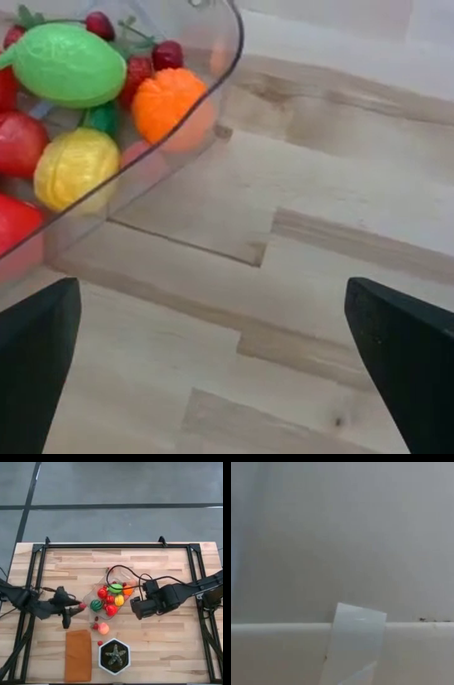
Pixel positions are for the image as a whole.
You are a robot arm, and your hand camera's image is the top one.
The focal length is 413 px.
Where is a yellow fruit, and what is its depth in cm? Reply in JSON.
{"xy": [77, 169], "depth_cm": 24.7}
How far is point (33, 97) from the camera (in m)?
0.304
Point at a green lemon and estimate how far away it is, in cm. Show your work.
Pixel: (68, 63)
Edge pixels: (21, 37), (117, 95)
Apparent size = √((117 - 21)² + (95 - 37)²) = 112 px
Physical size ≈ 6.5 cm
Depth = focal length × physical size / apparent size = 413 × 6.5 / 112 = 24.0 cm
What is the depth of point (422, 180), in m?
0.270
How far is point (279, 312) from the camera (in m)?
0.270
